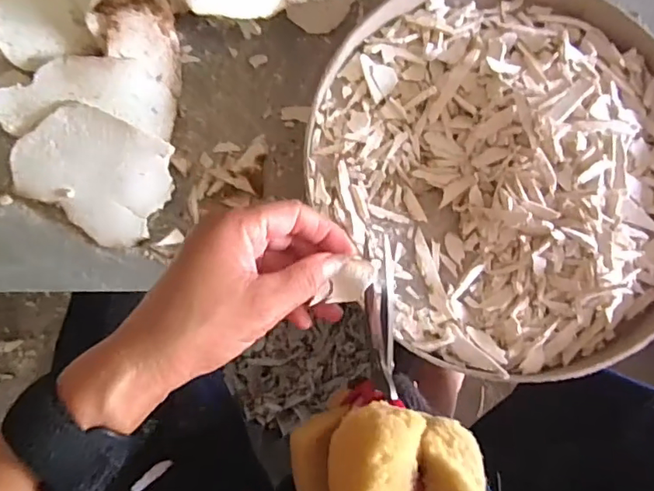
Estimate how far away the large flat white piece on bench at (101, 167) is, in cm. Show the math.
Edge pixels: (27, 132), (159, 211)
True size: about 10.9 cm
Size in the image = sqrt((159 - 27)^2 + (211 - 132)^2) = 154 px
Focal length: about 520 px
Distance = focal length * true size / size in the image = 520 * 10.9 / 154 = 36.8 cm
